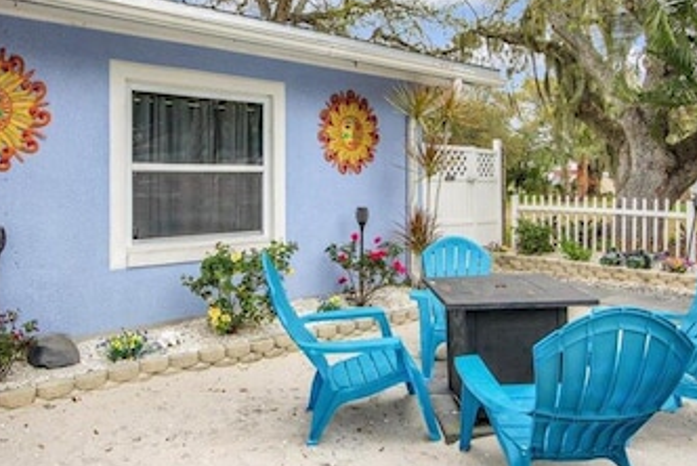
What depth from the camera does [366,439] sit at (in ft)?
11.7

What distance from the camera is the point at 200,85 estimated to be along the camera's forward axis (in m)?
5.41

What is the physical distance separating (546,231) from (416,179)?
3012 mm

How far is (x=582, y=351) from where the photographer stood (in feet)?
8.17

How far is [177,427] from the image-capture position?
370cm

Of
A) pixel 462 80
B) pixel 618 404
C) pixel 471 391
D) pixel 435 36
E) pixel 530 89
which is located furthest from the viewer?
pixel 530 89

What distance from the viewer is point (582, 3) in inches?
431

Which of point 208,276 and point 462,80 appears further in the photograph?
point 462,80

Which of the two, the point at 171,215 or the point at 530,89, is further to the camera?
the point at 530,89

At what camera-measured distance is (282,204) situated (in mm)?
6145

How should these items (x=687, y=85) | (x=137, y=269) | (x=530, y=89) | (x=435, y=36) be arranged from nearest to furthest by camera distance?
(x=137, y=269) < (x=687, y=85) < (x=435, y=36) < (x=530, y=89)

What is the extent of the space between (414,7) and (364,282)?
23.5 feet

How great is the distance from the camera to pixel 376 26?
11.9m

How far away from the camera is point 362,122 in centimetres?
683

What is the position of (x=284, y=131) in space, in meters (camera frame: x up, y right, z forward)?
(1.04, -0.66, 6.10)

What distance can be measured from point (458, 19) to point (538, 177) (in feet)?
14.0

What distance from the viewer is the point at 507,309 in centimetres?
368

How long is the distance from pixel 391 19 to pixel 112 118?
814cm

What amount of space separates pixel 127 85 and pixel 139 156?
2.00 ft

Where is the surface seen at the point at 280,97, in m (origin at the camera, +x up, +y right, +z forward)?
(1.37, -0.70, 6.04)

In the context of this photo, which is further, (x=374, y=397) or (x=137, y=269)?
(x=137, y=269)

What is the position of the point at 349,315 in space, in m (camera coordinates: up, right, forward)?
(-0.55, 0.00, 4.26)

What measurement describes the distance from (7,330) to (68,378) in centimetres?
69
